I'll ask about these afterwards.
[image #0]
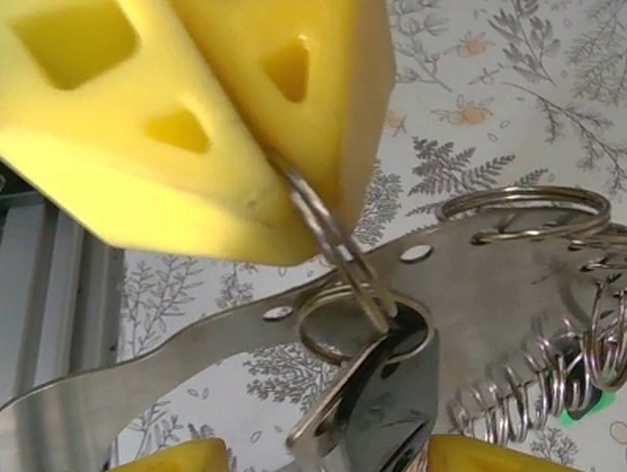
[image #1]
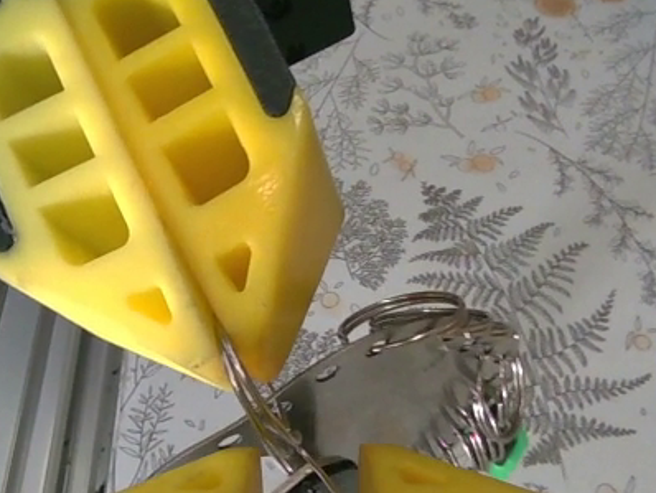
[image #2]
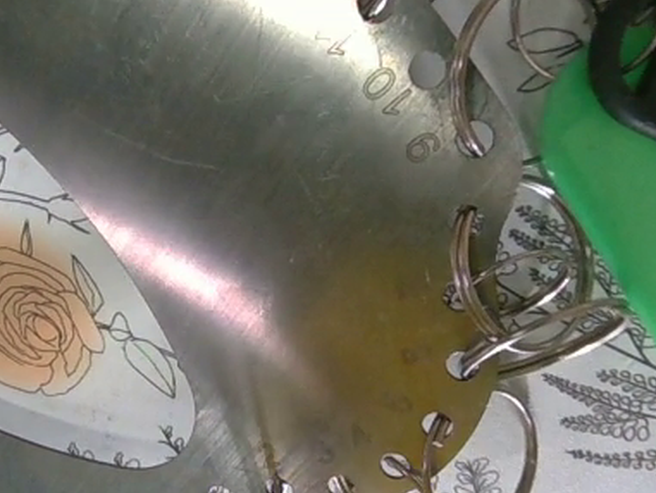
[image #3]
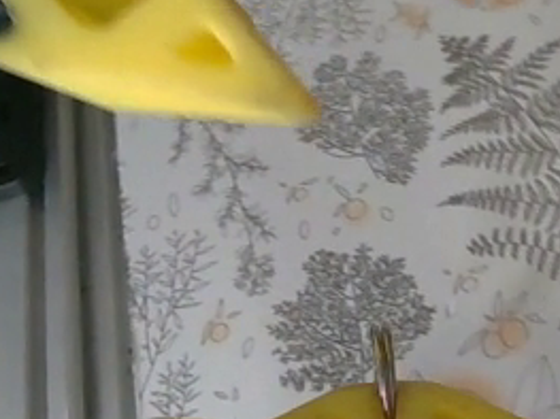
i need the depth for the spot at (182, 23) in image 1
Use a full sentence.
In camera coordinates, the spot at (182, 23) in image 1 has a depth of 0.091 m.
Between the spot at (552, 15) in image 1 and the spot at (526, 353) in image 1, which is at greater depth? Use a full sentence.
Seen from the camera, of the spot at (552, 15) in image 1 and the spot at (526, 353) in image 1 the further one is the spot at (552, 15) in image 1.
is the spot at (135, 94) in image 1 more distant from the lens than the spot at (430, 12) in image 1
no
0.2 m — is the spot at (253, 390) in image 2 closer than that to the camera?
yes
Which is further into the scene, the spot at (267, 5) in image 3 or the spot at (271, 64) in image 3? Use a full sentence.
Measured from the camera, the farther of the spot at (267, 5) in image 3 and the spot at (271, 64) in image 3 is the spot at (267, 5) in image 3.
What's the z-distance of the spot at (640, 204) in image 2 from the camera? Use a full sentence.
Relative to the camera, the spot at (640, 204) in image 2 sits at a depth of 0.085 m.
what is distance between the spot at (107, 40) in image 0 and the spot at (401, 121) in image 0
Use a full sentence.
Between the spot at (107, 40) in image 0 and the spot at (401, 121) in image 0, the distance is 0.294 m.
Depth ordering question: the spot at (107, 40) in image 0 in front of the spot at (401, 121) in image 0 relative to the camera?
yes
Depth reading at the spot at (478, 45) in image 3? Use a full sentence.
The range from the camera to the spot at (478, 45) in image 3 is 0.353 m.
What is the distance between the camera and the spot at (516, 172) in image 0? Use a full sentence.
From the look of it, the spot at (516, 172) in image 0 is 0.316 m from the camera.
